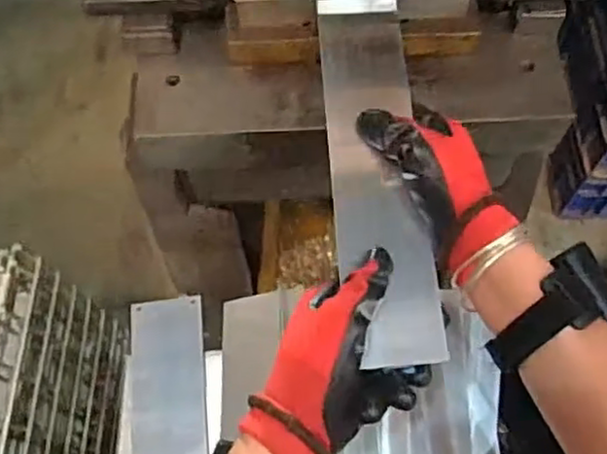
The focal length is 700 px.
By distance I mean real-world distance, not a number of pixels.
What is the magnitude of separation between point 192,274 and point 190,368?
27.7 centimetres

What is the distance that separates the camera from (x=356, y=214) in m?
0.463

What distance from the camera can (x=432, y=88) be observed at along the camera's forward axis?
582 mm

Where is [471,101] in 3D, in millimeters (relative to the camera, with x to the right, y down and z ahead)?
(143, -107, 576)

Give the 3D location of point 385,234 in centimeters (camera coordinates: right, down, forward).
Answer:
(5.5, 0.5, 45.7)

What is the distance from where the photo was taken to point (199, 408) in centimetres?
62.5

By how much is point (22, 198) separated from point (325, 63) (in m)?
0.980

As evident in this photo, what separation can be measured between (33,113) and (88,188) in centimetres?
18.6

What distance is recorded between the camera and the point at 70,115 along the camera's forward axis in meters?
1.357

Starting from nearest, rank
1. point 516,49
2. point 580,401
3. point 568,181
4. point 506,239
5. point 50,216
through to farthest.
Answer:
1. point 580,401
2. point 506,239
3. point 516,49
4. point 568,181
5. point 50,216

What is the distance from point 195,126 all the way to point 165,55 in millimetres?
72

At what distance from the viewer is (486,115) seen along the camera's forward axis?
0.572 metres

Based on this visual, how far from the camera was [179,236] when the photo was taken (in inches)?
32.24

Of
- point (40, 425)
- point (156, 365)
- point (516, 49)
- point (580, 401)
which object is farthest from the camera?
point (40, 425)

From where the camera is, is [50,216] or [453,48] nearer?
[453,48]

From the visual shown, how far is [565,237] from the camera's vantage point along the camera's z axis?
47.15 inches

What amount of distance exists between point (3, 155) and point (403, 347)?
1.113m

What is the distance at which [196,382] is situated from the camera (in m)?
0.634

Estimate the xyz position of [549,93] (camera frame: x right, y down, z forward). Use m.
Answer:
(0.206, -0.112, 0.561)

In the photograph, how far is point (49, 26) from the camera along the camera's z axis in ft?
4.713

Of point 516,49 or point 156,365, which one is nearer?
point 516,49

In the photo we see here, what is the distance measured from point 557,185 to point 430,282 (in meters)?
0.898

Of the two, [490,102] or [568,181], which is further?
[568,181]
